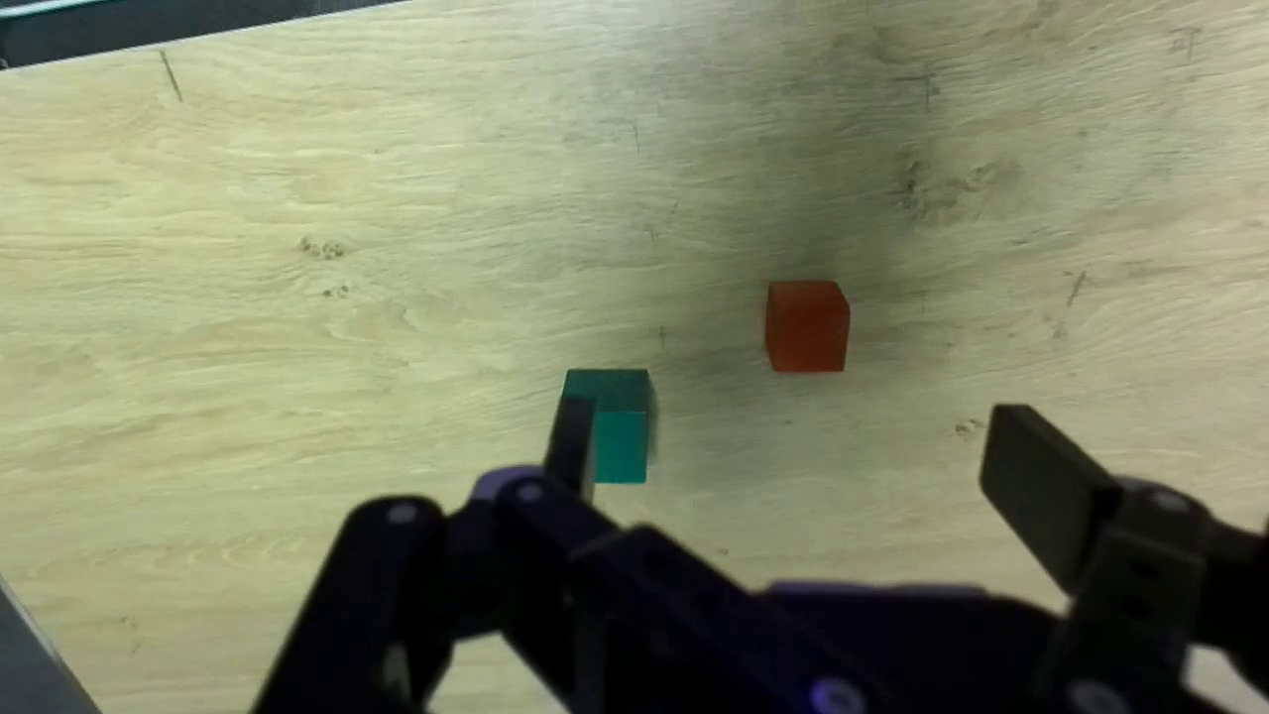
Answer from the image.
A gripper closing on the orange block needs an opening of about 0.046m.
The range from the camera to the orange block is 0.401m.
